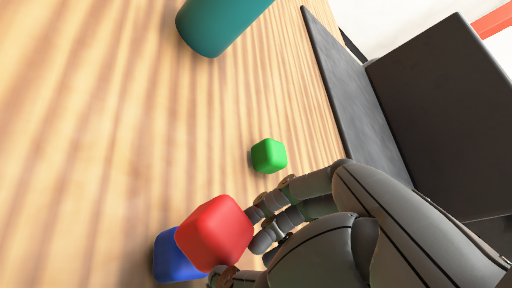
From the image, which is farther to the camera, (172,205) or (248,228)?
(172,205)

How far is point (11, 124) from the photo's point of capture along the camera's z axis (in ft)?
0.495

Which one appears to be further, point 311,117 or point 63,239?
point 311,117

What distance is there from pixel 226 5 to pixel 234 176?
0.177 m

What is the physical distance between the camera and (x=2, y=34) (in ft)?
0.547

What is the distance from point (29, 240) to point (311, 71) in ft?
1.801

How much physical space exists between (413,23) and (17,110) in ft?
19.471

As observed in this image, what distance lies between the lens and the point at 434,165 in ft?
2.375

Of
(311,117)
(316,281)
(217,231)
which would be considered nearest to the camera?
(316,281)

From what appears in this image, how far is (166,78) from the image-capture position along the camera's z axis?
0.831 feet

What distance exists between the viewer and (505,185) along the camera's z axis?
61.1 centimetres

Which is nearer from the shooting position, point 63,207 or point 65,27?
point 63,207

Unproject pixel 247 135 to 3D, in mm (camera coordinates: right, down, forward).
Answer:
(-10, -10, 309)

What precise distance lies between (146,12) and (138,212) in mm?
214

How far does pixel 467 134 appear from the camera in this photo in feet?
2.255

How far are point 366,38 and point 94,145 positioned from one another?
5.610 m

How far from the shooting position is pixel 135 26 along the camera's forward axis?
0.252 m

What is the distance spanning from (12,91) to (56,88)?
0.024 m

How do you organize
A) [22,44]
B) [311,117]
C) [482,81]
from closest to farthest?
[22,44]
[311,117]
[482,81]

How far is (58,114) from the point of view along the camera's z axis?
17.1cm

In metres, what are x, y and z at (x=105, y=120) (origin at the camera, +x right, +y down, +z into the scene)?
(-0.115, -0.018, 0.192)

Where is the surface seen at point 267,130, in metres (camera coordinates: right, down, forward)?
(0.016, -0.019, 0.346)

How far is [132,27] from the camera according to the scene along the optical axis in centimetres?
24.9
